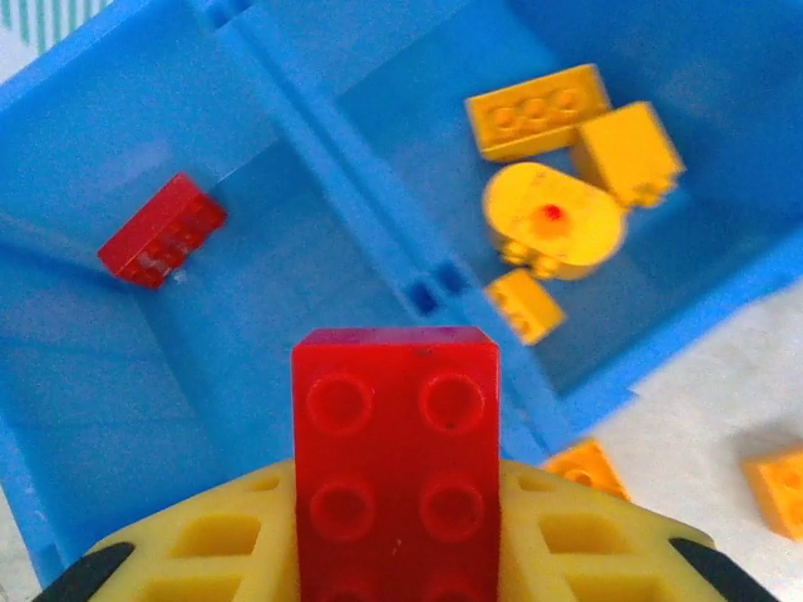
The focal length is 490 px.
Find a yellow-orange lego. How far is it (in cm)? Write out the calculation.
Pixel: (531, 118)
Edges: (474, 134), (607, 95)
Span in the image = sqrt((607 - 474)^2 + (134 - 95)^2) = 139 px
Actual span ≈ 6.7 cm
Depth = focal length * actual span / span in the image = 490 * 6.7 / 139 = 23.6 cm
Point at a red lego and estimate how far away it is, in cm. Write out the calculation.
Pixel: (397, 406)
Edges: (296, 466), (498, 464)
Span in the image = sqrt((498 - 296)^2 + (466 - 464)^2) = 202 px
Actual span ≈ 3.0 cm
Depth = focal length * actual span / span in the image = 490 * 3.0 / 202 = 7.3 cm
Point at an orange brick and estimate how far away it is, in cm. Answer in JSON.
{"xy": [773, 475], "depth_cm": 20.5}
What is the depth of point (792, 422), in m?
0.224
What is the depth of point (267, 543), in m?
0.063
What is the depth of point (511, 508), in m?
0.070
